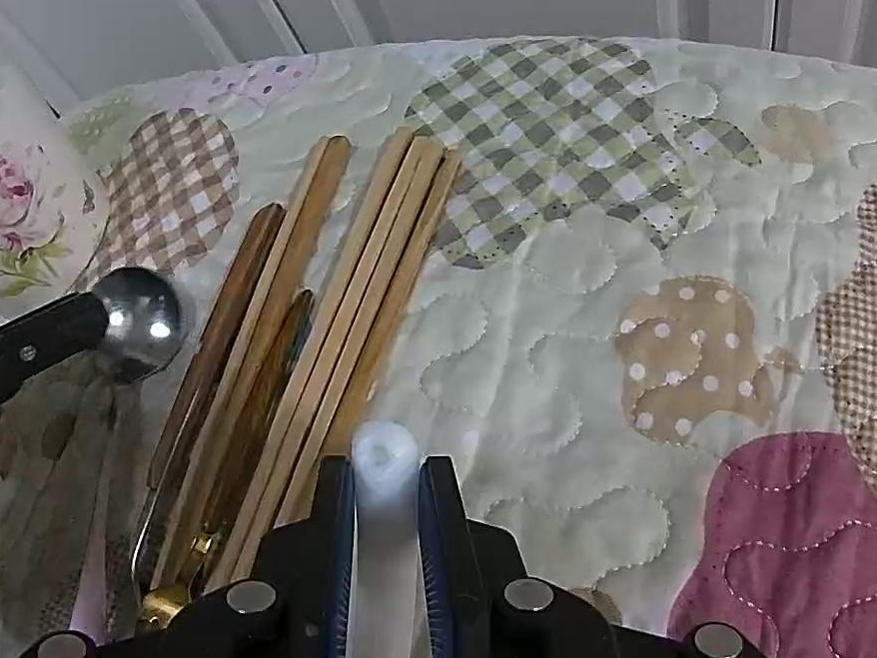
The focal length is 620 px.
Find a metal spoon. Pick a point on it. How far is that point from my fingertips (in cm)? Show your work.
Where the fingertips would meet: at (378, 491), depth ≈ 12.9 cm
Metal spoon: at (147, 322), depth ≈ 21.4 cm
Ahead = object depth - fingertip depth = 21.4 - 12.9 = 8.5 cm
Right of the fingertips ≈ -8.3 cm
Down from the fingertips ≈ -3.6 cm
Total distance = √(ahead² + right² + down²) = √(8.5² + (-8.3)² + (-3.6)²) = 12.4 cm
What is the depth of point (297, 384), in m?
0.192
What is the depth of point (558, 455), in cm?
15.7
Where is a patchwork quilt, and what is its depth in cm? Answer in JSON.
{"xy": [768, 344], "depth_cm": 14.6}
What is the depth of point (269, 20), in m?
0.556
